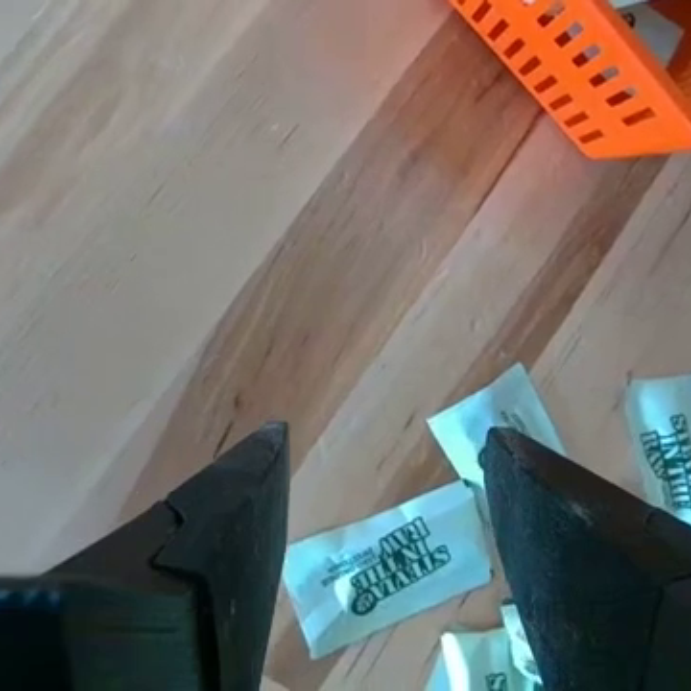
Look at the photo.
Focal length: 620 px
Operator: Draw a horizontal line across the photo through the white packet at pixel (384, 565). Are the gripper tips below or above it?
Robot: above
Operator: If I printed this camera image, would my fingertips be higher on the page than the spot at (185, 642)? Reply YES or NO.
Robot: YES
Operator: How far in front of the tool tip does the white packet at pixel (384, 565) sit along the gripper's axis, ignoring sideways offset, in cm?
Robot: 5.7cm
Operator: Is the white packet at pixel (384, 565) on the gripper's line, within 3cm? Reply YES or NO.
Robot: NO
